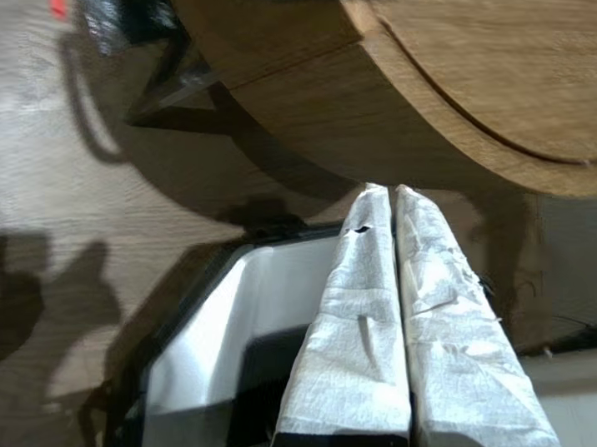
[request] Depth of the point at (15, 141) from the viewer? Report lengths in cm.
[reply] about 69.4 centimeters
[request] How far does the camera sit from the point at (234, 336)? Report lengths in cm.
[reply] about 55.4 centimeters
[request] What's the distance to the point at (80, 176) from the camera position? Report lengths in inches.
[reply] about 28.8 inches
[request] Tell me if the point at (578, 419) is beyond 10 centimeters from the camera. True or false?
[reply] true
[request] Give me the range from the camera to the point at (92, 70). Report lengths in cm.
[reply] about 72.9 centimeters
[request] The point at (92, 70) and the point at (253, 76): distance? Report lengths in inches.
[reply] about 19.7 inches
